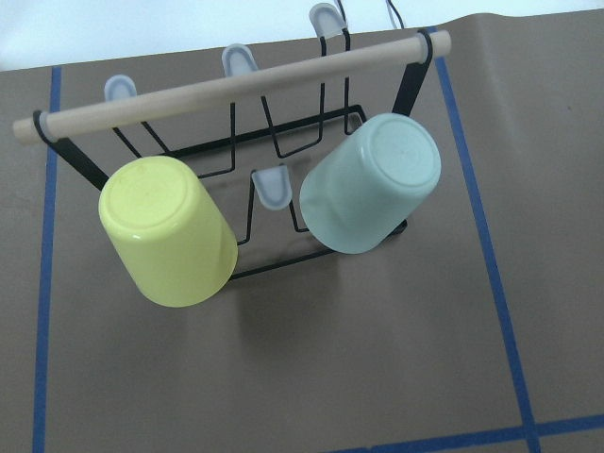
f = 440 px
Query: How far does the camera sit from the point at <119, 341>? Give it in metres. Reply in plain English.
Result: Depth: 0.397 meters.
Query: Guess how far the green cup at <372, 184> is from the lens. Give it in metres. Reply in plain English.
Result: Somewhere near 0.237 meters.
Query: Need the camera-distance difference: the point at <358, 415> minus the yellow cup at <171, 231>. Give it in metres. Reply in plain English.
Result: 0.140 meters more distance.
Query: Please compute the straight-line distance between the green cup at <372, 184> and the yellow cup at <171, 231>. Give it in metres. Reply in plain English.
Result: Somewhere around 0.110 meters.
